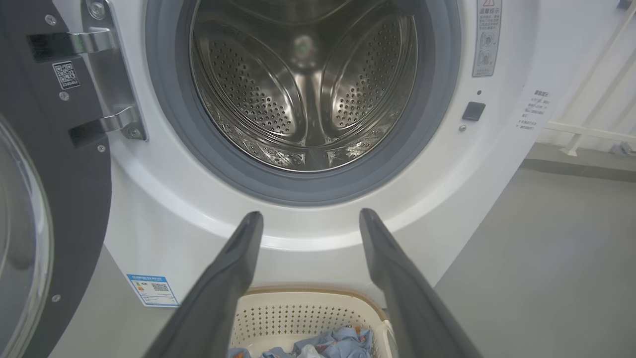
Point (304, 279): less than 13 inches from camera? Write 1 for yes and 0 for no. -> 0
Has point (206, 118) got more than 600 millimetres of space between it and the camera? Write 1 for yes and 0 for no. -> 0
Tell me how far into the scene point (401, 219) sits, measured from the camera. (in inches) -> About 14.8 inches.
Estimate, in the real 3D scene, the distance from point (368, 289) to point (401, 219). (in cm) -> About 18.3 centimetres.
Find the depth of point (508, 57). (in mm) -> About 254 millimetres.
